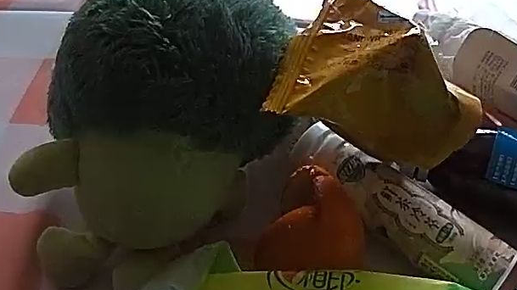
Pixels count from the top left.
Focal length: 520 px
If x-coordinates increased from the right edge toward the left edge, would the dark bottle @ 510,175 have a higher x-coordinate than the yellow wrapper?
No
To move the yellow wrapper onto the spot of the dark bottle @ 510,175 by the shortest path, which way does it go in the image, right or left?
Right
